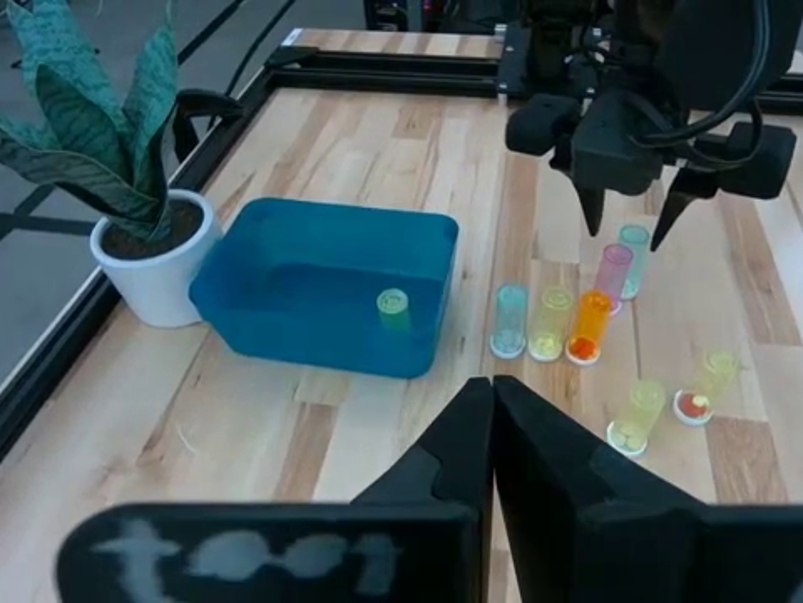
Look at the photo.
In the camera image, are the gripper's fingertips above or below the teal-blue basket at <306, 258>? Below
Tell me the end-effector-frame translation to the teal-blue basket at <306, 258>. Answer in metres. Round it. Left by 0.14 metres, down by 0.07 metres, forward by 0.38 metres
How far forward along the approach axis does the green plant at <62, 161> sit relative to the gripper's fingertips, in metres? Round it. About 0.23 metres
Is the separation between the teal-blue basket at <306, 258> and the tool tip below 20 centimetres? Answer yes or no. No
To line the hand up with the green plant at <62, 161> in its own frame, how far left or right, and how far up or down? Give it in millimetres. Left by 237 millimetres, up by 28 millimetres
